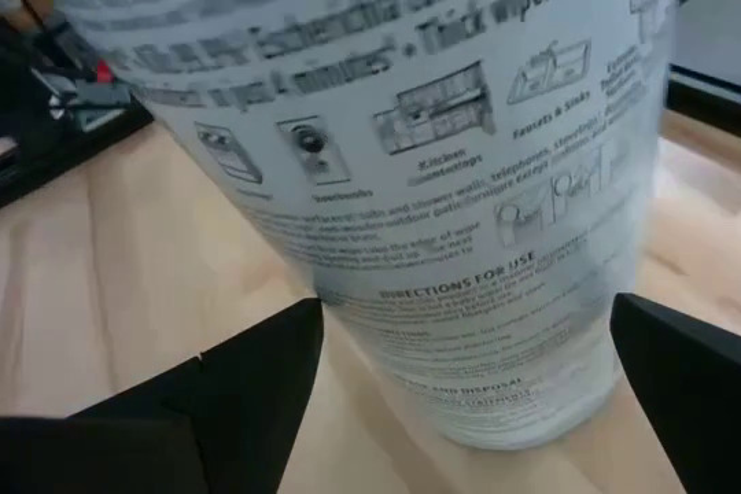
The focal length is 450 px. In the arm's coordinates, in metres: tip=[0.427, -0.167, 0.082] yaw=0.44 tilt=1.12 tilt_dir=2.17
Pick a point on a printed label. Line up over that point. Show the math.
Printed label: at (452, 206)
Spot straight below the gripper: (525, 425)
Gap right in the image ≈ 0.006 m (as if seen from straight overhead; perspective puts the point's pixel left of the landing spot)
Gap up in the image ≈ -0.007 m (as if seen from straight overhead; perspective puts the point's pixel above the landing spot)
Image right, in the arm's axes = (cos(yaw), sin(yaw)) = (cos(0.44), sin(0.44)) = (0.905, 0.426)
Image up, in the arm's axes = (-sin(yaw), cos(yaw)) = (-0.426, 0.905)
Move = gap right · image right + gap up · image up = 0.006 · (0.905, 0.426) + (-0.007) · (-0.426, 0.905) = (0.008, -0.004) m
Target = tip + move = (0.427, -0.167) + (0.008, -0.004) = (0.435, -0.171) m
Length of the move = √(0.008² + (-0.004)²) = 0.009 m
Lined up already (within 0.02 m)? 0.009 < 0.02, so yes
